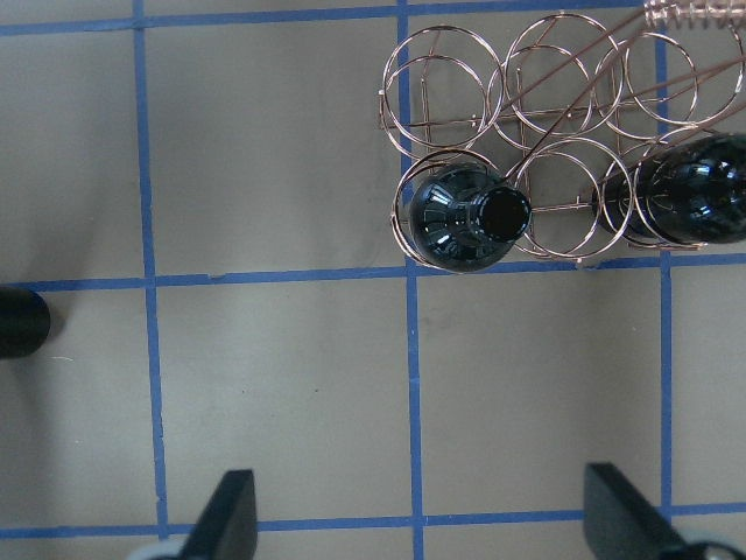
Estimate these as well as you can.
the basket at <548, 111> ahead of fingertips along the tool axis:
35 cm
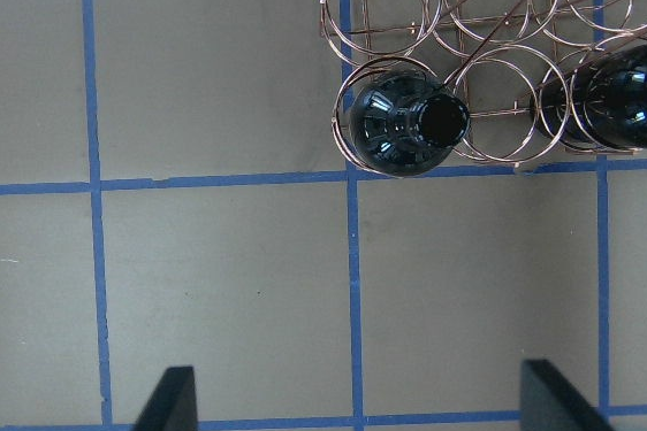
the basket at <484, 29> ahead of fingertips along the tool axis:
36 cm
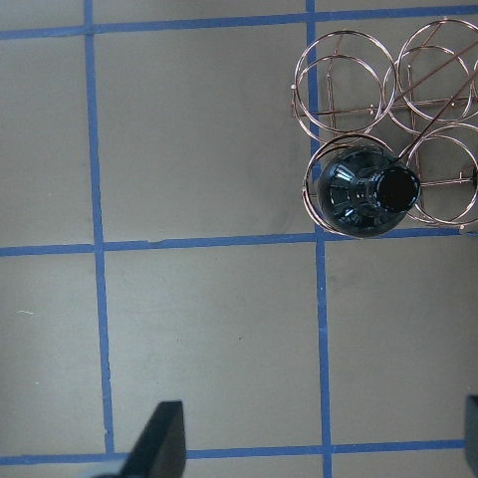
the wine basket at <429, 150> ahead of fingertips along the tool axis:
36 cm
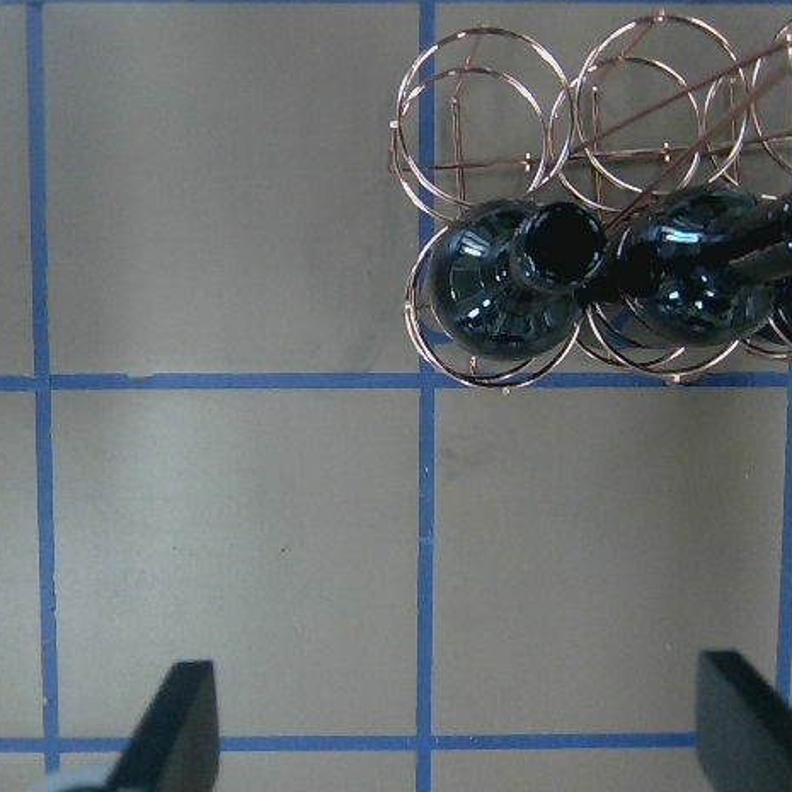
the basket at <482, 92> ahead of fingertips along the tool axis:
35 cm
